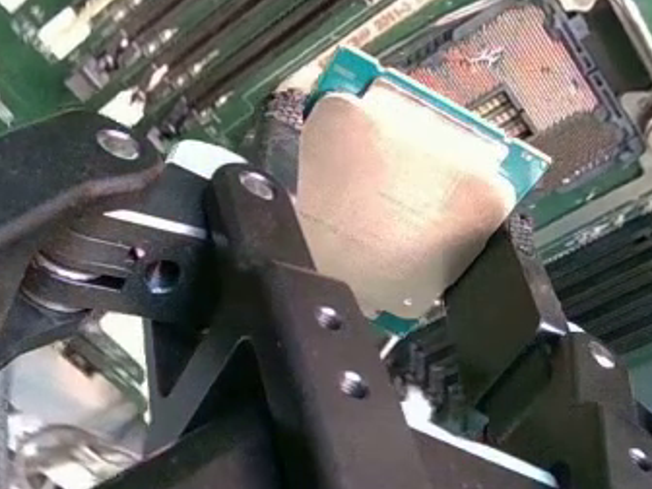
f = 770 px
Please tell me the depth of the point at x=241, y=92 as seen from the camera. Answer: 18.5 cm.
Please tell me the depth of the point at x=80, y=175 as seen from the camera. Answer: 9.4 cm.
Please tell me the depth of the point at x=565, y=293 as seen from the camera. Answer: 20.9 cm.
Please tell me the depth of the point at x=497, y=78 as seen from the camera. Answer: 17.6 cm.
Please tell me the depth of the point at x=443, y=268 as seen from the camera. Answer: 15.4 cm.
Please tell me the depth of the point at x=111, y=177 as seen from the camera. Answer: 9.7 cm.
